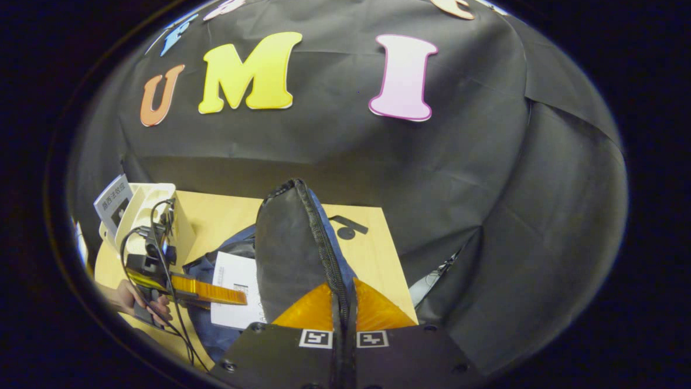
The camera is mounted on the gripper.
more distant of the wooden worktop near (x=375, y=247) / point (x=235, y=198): point (x=235, y=198)
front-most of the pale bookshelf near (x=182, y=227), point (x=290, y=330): point (x=290, y=330)
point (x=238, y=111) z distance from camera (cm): 49.0
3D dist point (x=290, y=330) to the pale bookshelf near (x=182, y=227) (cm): 53.7
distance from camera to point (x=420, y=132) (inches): 19.4
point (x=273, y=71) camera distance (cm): 41.8
